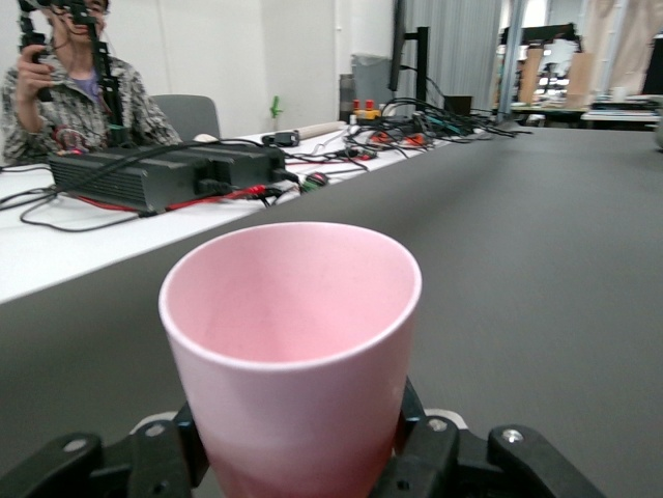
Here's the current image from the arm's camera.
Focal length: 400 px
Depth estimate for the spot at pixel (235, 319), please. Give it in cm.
Approximately 13.4 cm.
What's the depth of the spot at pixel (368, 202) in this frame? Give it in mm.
Approximately 543 mm.
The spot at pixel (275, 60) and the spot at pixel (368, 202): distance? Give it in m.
Approximately 2.570 m.
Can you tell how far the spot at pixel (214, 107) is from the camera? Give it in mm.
Approximately 2218 mm.
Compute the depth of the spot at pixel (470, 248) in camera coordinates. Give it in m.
Approximately 0.391 m.
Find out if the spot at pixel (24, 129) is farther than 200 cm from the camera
No.
